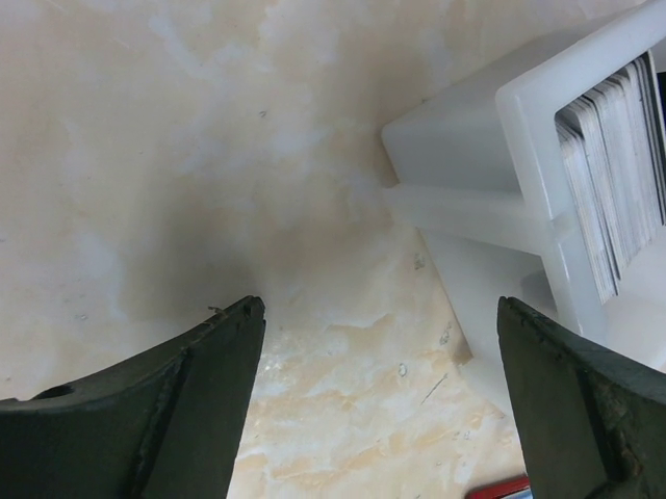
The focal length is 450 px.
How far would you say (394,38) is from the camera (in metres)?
0.162

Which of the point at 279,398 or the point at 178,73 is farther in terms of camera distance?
the point at 279,398

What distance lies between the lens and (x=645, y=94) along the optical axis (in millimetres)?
119

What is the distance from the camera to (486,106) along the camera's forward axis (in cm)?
10.7

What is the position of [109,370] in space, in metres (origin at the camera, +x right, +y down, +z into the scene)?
(-0.043, 0.024, 0.092)

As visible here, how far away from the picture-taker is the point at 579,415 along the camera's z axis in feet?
0.273

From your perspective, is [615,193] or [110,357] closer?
[615,193]

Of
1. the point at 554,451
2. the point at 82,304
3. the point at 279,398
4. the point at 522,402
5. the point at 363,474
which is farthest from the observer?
the point at 363,474

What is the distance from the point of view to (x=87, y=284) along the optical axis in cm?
13.6

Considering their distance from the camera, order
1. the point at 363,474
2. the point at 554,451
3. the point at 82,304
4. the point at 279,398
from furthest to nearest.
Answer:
the point at 363,474 > the point at 279,398 > the point at 82,304 > the point at 554,451

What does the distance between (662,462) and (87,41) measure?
156 millimetres

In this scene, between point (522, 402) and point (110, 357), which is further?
point (110, 357)

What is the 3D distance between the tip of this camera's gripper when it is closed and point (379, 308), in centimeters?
3.1

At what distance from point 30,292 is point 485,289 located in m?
0.141

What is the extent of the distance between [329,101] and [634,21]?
9.2cm

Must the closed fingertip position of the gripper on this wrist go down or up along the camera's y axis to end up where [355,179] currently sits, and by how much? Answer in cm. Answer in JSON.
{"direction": "up", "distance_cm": 4.5}

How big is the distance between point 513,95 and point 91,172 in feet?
0.371

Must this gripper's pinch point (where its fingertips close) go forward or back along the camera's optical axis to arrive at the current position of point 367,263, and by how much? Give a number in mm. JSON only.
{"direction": "forward", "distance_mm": 25}

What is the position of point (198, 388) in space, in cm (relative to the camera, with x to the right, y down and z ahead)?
(-2.9, 3.0, 10.0)

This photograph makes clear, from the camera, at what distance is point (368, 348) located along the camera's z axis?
18.0 cm

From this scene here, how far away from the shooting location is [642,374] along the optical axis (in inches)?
3.10

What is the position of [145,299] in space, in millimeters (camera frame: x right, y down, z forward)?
(-57, 15, 143)

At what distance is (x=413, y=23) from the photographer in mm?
164

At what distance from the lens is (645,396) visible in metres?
0.066

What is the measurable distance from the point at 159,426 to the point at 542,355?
83mm

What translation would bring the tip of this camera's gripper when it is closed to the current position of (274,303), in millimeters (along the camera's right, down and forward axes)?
(-35, -1, 12)

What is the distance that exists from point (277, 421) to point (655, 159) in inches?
6.09
